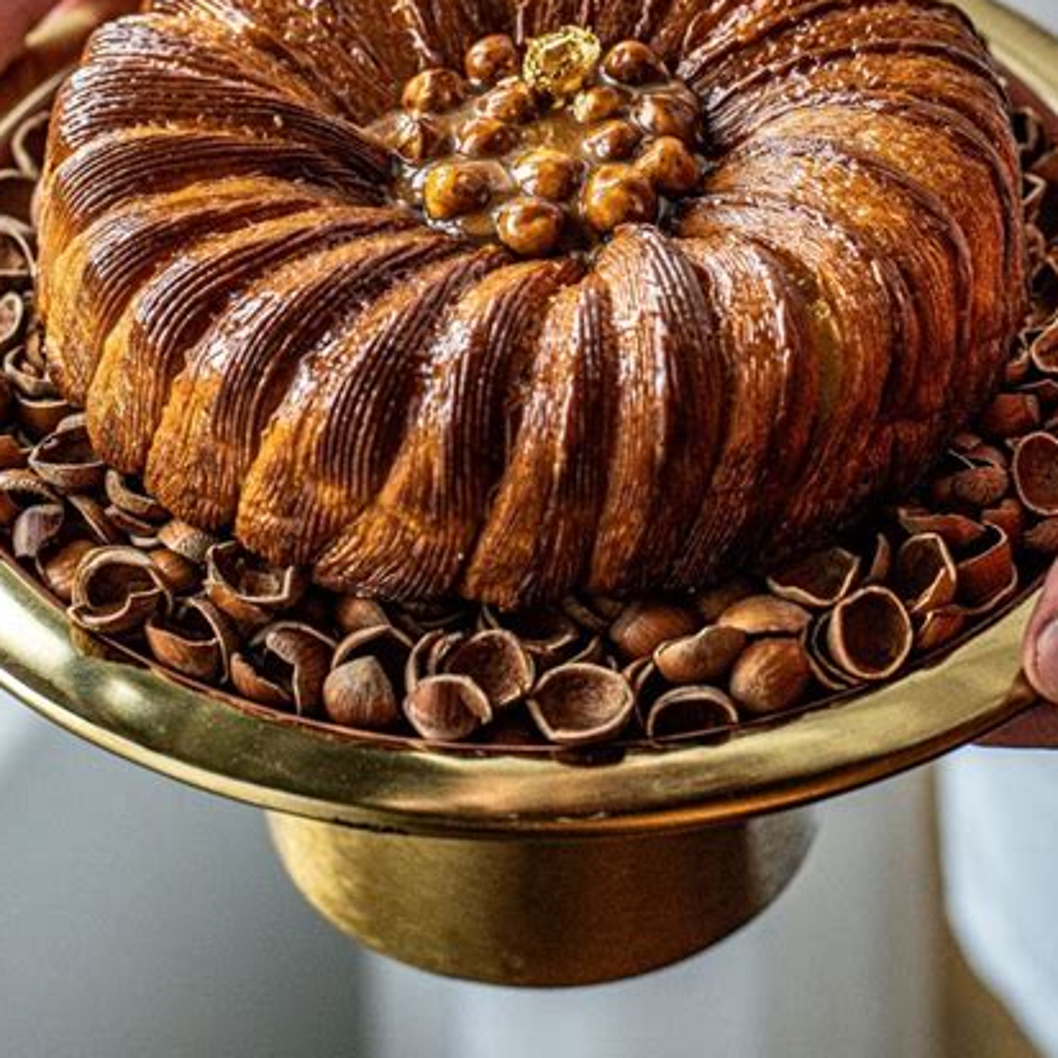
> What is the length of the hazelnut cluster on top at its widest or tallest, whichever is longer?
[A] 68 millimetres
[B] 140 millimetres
A
